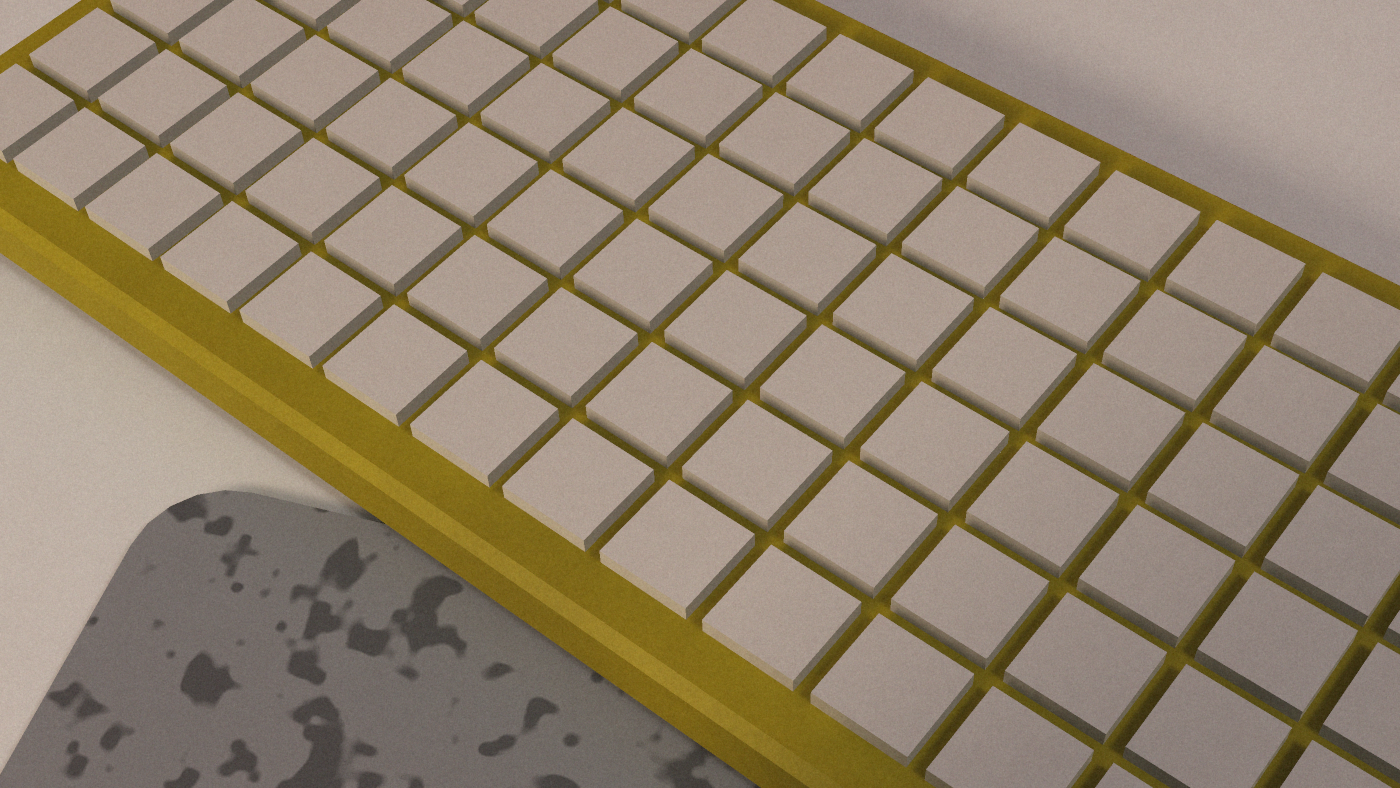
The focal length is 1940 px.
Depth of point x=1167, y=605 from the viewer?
272 millimeters.
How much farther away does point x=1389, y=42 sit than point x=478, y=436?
Roughly 76 millimeters.
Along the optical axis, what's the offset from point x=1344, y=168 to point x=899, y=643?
I'd say -81 millimeters.
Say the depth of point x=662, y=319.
Approximately 311 millimeters.
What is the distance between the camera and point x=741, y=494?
That's 286 millimeters.
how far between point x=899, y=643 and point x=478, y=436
It comes to 72 millimeters.
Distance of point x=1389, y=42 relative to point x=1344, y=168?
It comes to 37 millimeters.
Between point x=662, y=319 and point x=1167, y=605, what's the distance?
About 91 millimeters apart.
